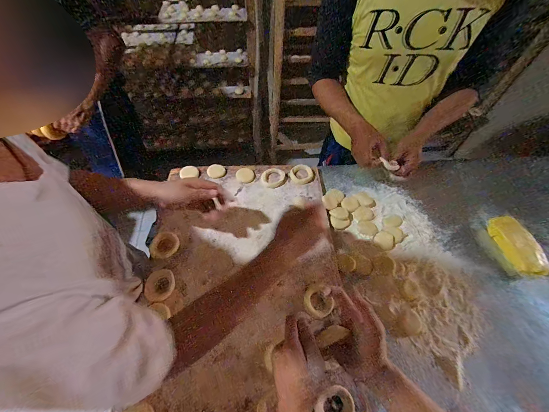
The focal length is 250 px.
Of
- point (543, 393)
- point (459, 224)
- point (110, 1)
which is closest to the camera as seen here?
point (543, 393)

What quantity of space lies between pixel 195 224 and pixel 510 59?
2.666ft

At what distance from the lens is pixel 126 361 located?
28.5 cm

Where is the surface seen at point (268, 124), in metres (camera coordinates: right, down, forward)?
(-0.043, -0.550, 1.687)

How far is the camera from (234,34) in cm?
134.2

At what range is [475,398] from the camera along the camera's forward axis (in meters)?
0.45

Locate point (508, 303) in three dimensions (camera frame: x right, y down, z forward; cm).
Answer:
(52.8, 21.9, 56.3)

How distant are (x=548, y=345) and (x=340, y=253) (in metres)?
0.45

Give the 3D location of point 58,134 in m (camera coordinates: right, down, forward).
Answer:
(-0.744, -0.248, 0.861)

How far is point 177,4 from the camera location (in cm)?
120.1

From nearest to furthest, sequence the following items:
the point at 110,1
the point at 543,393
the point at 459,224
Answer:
the point at 543,393 → the point at 459,224 → the point at 110,1

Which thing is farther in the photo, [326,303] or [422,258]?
[422,258]

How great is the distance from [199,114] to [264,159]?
52.7 centimetres

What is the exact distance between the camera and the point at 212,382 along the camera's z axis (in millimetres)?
447

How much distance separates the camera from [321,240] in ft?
2.00

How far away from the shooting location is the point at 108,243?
0.47m

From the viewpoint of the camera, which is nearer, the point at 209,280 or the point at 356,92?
the point at 209,280

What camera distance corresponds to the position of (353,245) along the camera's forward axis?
0.62m

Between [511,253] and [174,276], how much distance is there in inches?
31.63

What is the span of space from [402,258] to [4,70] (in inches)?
47.53

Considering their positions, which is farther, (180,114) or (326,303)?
(180,114)

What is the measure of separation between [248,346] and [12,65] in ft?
3.37

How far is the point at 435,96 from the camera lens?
0.74 meters
